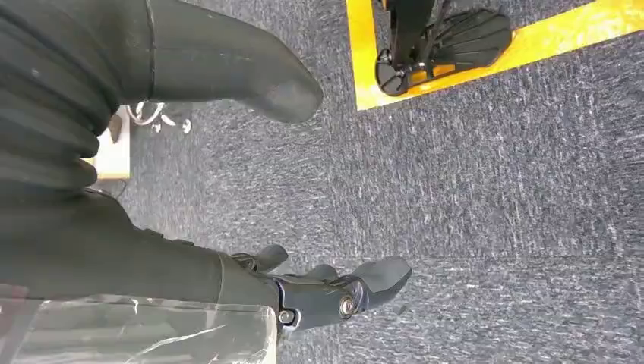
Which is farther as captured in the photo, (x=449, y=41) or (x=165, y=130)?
(x=165, y=130)

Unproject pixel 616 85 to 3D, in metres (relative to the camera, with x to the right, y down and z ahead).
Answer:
(0.400, -0.135, 0.444)

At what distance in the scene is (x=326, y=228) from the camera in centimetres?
73.2

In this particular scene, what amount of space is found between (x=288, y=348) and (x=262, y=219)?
0.323 metres

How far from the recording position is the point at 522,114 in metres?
0.508

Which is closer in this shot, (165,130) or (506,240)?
(506,240)

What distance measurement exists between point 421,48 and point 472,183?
24.2 cm

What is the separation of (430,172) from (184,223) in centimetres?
81.7

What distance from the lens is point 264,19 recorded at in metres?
0.850

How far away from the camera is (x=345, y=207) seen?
2.301ft

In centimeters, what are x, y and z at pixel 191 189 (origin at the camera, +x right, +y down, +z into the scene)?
(-41.7, 1.5, 104.7)

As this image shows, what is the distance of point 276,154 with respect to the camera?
82.4 cm

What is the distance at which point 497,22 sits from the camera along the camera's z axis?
0.516 meters

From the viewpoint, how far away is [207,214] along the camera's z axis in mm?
999

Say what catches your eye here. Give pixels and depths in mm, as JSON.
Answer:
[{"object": "dark carpet", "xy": [493, 189], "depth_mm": 534}]

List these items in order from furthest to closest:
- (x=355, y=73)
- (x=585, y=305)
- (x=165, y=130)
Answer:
(x=165, y=130) > (x=355, y=73) > (x=585, y=305)

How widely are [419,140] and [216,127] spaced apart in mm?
621

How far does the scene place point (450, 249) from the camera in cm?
57.4
